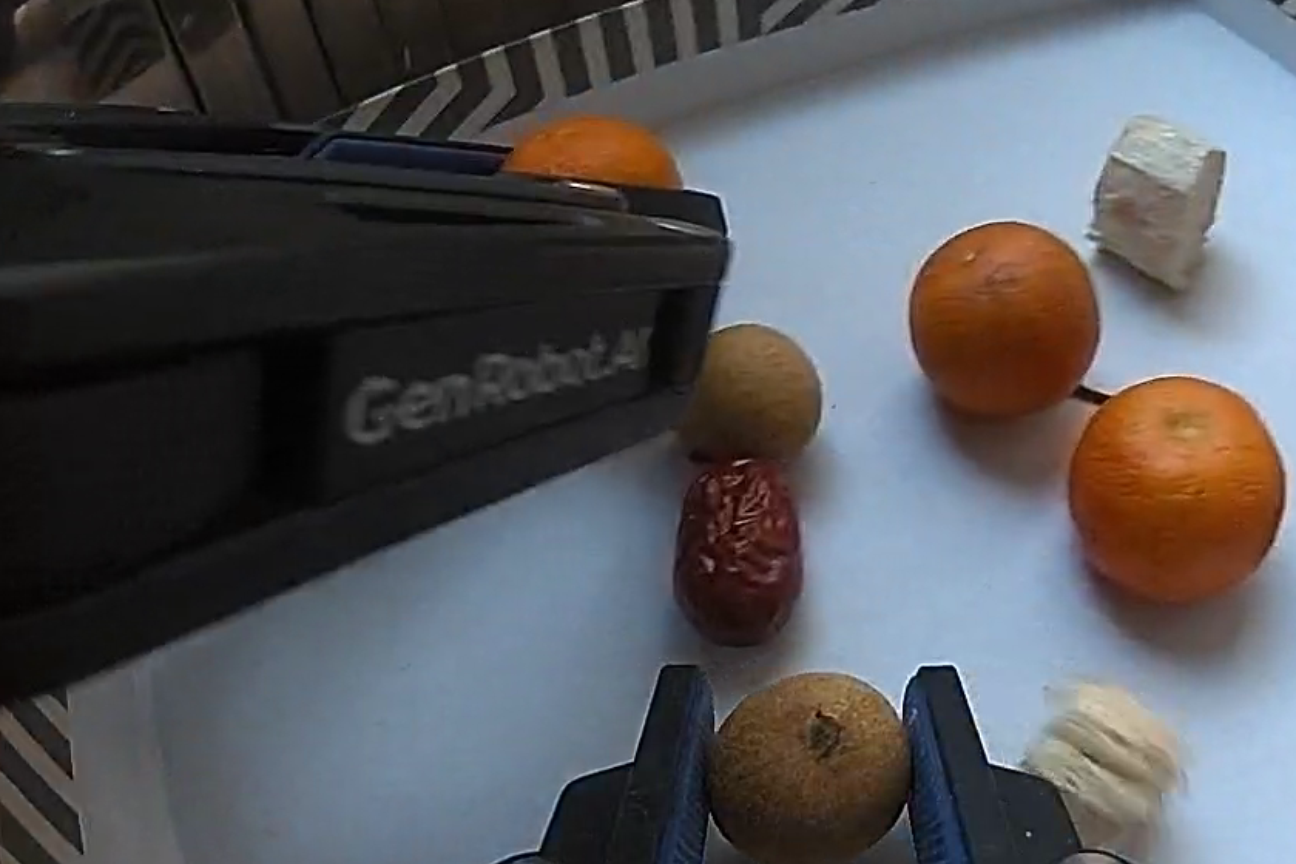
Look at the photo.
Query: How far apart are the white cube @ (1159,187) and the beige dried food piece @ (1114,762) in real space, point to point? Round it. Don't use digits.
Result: Eleven centimetres.
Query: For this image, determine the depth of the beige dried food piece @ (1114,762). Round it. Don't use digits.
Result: Eleven centimetres.
